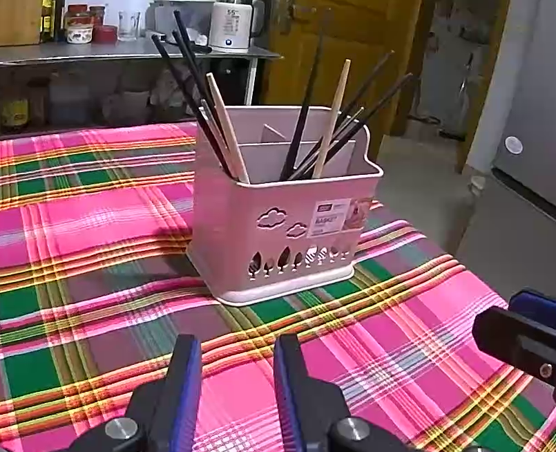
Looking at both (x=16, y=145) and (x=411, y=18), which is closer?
(x=16, y=145)

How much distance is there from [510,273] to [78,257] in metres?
1.184

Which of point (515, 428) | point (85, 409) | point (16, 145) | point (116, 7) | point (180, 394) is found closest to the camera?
point (180, 394)

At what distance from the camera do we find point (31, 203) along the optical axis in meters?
0.417

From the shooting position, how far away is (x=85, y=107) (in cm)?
149.6

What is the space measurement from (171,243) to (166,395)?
33.1 cm

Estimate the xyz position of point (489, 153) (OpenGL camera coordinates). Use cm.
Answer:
(159.4, 54.9, -288.1)

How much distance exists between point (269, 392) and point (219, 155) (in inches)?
6.65

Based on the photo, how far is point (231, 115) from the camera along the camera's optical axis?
1.201 feet

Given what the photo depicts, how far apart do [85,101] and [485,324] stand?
1.657 metres

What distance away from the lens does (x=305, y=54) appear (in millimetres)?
1670

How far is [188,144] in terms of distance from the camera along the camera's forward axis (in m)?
0.651

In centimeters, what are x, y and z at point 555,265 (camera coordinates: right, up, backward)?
(77.9, -10.1, -99.8)

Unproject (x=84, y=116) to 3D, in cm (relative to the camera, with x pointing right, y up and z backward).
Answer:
(-75.2, 43.7, -150.8)

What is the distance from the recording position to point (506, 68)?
101.42 inches

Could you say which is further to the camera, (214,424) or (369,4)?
(369,4)

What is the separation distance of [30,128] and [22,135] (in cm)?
5.3

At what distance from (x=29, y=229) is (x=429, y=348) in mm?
400

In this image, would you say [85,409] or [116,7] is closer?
[85,409]

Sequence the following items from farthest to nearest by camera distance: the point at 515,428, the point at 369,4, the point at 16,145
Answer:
the point at 369,4 → the point at 16,145 → the point at 515,428

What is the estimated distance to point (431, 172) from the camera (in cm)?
293.2

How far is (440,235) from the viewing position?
2121 millimetres

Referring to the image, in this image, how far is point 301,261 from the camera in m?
0.370
